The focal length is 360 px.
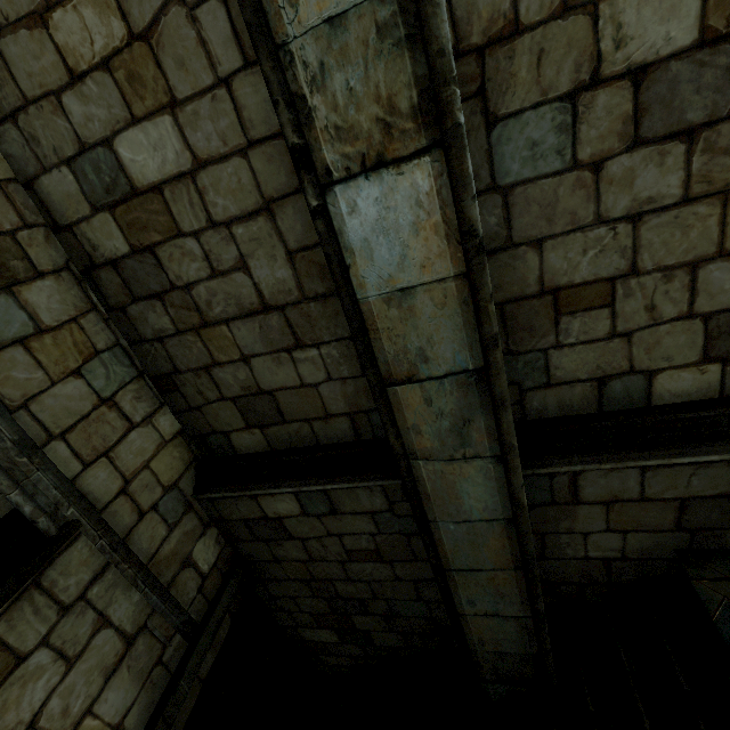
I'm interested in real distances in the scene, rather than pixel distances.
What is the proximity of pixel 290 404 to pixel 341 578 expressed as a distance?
86.6 inches

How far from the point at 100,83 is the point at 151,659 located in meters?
4.48

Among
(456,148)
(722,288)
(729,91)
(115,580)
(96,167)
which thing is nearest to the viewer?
(456,148)

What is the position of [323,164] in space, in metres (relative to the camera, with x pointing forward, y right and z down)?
(1.70, -0.19, -0.93)

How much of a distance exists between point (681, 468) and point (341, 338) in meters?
2.63

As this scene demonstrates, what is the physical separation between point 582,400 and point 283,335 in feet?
8.04

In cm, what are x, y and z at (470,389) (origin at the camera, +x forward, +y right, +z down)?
(208, 60, 14)

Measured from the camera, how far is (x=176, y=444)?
380cm

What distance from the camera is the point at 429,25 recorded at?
1370 millimetres

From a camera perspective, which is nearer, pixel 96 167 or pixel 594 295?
pixel 594 295

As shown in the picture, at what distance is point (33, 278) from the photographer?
2834mm

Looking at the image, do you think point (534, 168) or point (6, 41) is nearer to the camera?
point (534, 168)

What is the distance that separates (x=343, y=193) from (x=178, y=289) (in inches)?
78.1

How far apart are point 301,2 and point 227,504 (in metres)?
3.95

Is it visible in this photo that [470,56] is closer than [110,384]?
Yes

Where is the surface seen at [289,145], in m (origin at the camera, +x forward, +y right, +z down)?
(1.67, -0.35, -1.00)

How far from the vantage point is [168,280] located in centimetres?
304

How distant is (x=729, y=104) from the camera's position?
1.87 metres

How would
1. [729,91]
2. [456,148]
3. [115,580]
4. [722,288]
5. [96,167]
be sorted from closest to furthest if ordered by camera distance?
[456,148] < [729,91] < [722,288] < [96,167] < [115,580]

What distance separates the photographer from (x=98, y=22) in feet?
7.32

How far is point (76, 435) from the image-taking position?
2932 millimetres

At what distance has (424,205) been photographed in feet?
5.54

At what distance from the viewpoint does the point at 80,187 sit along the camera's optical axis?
9.12ft
